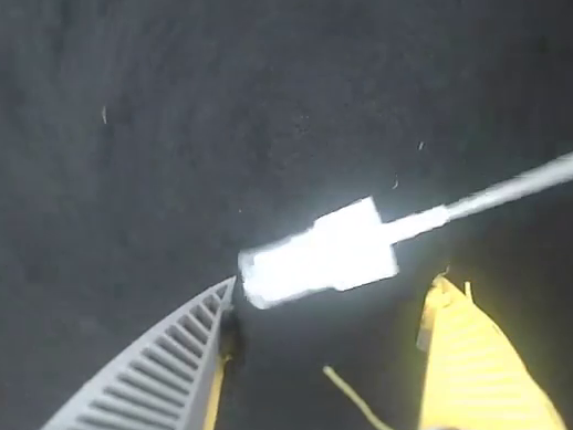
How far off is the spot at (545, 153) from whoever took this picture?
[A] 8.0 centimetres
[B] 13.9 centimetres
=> B
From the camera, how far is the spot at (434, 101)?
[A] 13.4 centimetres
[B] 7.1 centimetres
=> A
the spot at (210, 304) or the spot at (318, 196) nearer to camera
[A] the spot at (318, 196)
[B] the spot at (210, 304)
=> B
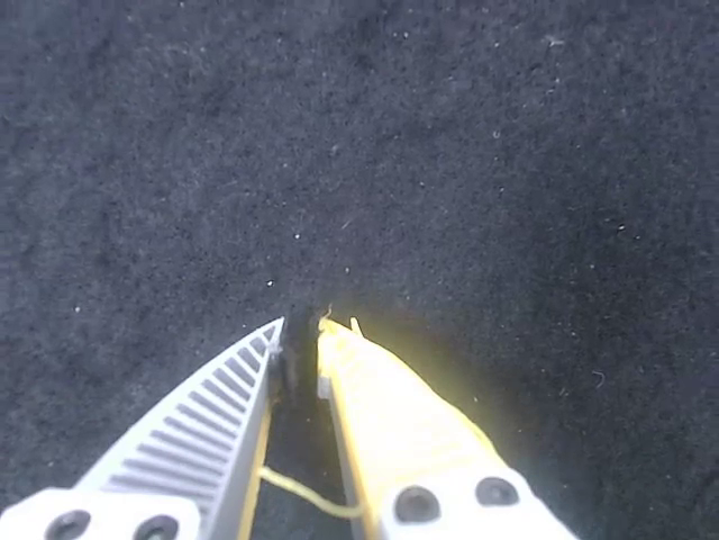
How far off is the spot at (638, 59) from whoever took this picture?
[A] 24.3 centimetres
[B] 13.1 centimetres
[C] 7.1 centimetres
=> B
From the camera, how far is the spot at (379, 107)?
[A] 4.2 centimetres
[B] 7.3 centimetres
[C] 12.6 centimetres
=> C
